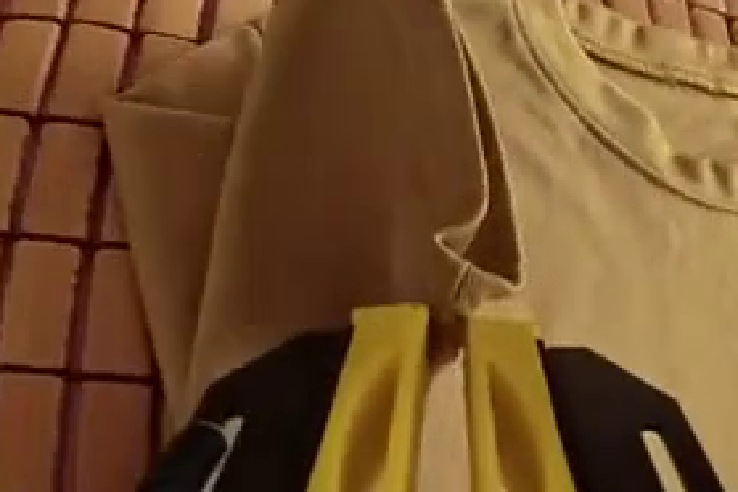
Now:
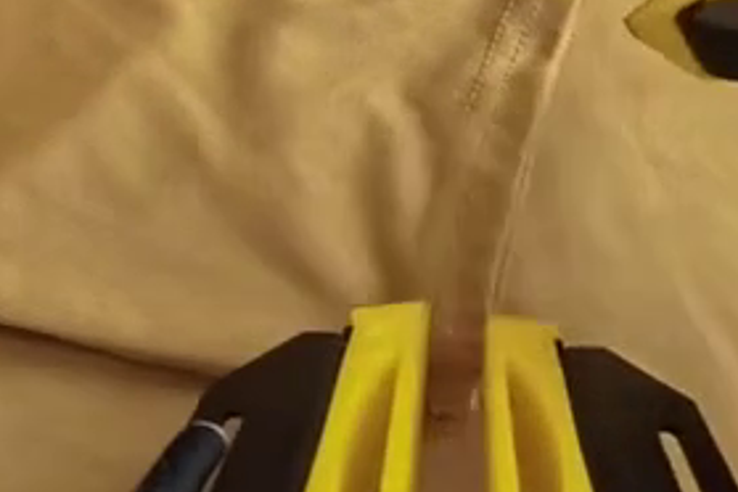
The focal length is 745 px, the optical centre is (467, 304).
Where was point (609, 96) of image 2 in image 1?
out of view
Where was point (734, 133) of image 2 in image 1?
out of view
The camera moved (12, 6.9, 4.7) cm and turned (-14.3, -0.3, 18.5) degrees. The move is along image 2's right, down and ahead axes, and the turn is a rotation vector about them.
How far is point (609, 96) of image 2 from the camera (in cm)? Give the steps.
Same point in image 1: out of view, so can't triangulate
Estimated depth ≈ 23.6 cm
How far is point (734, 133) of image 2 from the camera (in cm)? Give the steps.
Same point in image 1: out of view, so can't triangulate
Estimated depth ≈ 24.5 cm
